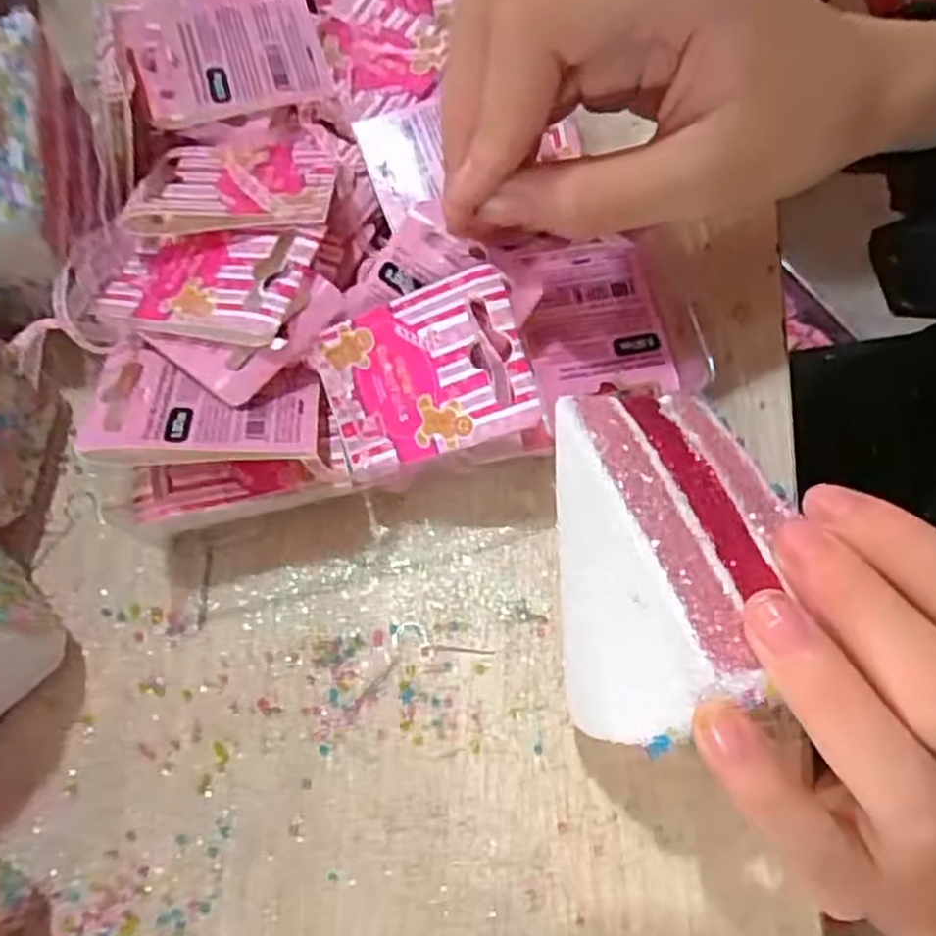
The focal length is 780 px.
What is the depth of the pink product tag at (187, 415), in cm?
21.6
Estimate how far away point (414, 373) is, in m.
0.216
